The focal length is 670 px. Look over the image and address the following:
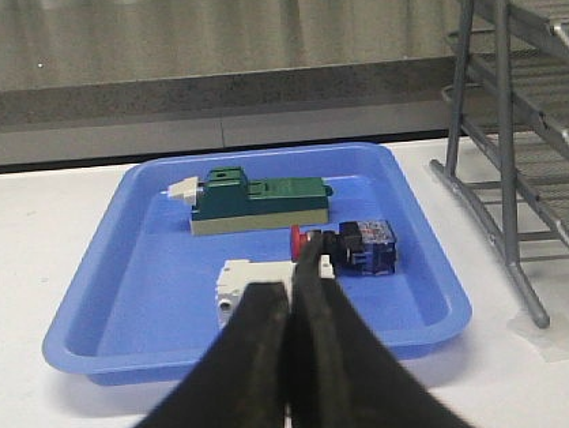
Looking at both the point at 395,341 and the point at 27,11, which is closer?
the point at 395,341

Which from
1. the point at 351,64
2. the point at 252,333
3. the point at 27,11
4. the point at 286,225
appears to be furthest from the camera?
the point at 27,11

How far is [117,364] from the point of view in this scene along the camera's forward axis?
383 mm

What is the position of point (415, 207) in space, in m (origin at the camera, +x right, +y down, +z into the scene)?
(0.103, -0.005, 0.525)

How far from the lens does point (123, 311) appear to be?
1.556 feet

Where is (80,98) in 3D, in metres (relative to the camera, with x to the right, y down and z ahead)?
(-0.212, -0.120, 0.698)

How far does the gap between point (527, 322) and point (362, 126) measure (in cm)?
34.1

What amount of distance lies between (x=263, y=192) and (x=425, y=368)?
21.6 cm

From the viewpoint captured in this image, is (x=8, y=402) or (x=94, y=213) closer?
(x=8, y=402)

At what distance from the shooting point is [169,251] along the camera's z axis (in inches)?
21.51

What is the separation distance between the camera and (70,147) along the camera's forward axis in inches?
28.68

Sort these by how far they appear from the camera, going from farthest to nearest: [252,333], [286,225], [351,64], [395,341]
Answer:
1. [351,64]
2. [286,225]
3. [395,341]
4. [252,333]

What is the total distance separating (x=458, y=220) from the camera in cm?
57.1

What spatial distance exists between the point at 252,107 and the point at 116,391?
380 millimetres

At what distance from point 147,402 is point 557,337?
25.3cm

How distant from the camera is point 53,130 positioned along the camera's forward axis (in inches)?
28.20

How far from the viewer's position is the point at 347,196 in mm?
616

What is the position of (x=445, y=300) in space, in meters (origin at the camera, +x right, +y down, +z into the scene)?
(0.099, 0.053, 0.418)

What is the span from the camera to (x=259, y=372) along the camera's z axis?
0.268 feet

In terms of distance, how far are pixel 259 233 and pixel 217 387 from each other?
1.597 feet

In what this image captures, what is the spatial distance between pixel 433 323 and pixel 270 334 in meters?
0.349

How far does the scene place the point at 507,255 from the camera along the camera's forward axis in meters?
0.472

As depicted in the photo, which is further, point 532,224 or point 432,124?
point 432,124
